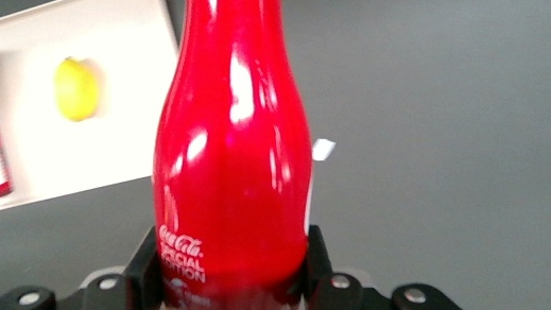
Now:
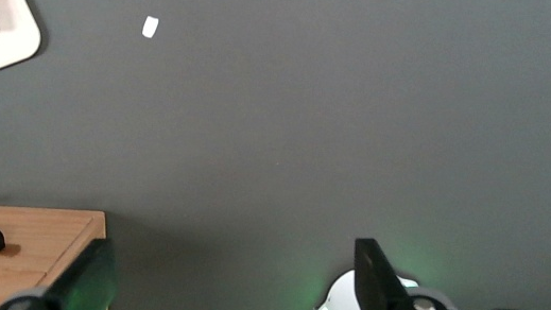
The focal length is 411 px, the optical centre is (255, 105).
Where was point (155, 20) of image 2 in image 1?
[330, 144]
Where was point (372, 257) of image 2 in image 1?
on the gripper
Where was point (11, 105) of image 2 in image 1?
hidden
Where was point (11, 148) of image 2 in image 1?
hidden
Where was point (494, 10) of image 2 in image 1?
out of view
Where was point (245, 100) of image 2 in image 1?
[422, 245]
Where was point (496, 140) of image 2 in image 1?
out of view
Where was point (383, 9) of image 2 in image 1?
out of view
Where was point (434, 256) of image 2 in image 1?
out of view
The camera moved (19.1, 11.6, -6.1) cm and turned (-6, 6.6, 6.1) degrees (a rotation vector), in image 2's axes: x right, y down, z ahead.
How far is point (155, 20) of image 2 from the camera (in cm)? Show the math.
Same point in image 1: (330, 144)
Lens distortion: small
Corrected for the turn = (330, 144) rotated by (6, -6.6, -6.1) degrees = (283, 95)
Parallax in x = 283 - 155 = 128 px
Pixels from centre = 283 - 255 = 28 px
Depth = (focal length * move right - pixels from centre * move ahead) / parallax = (411 * 19.1 - 28 * (-6.1)) / 128 = (7850.1 - (-170.8)) / 128 = 8020.9 / 128 = 62.7 cm
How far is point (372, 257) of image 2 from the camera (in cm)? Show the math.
Same point in image 1: it moves with the camera, so can't triangulate
Depth ≈ 12.1 cm
